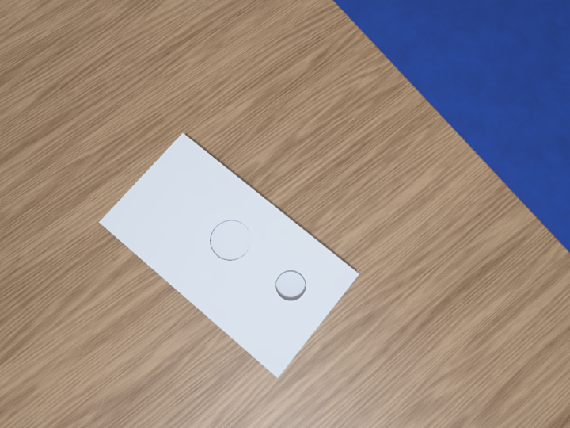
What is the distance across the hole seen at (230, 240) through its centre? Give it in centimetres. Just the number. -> 3.2
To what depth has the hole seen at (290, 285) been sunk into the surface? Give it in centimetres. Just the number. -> 1.0
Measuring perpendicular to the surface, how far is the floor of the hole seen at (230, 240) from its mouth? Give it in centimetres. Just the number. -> 0.3
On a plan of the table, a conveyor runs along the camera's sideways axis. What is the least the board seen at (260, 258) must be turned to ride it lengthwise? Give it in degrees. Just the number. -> 39
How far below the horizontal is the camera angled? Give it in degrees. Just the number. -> 76
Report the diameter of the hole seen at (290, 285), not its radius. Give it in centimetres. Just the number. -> 2.3
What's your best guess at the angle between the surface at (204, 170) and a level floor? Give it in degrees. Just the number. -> 0
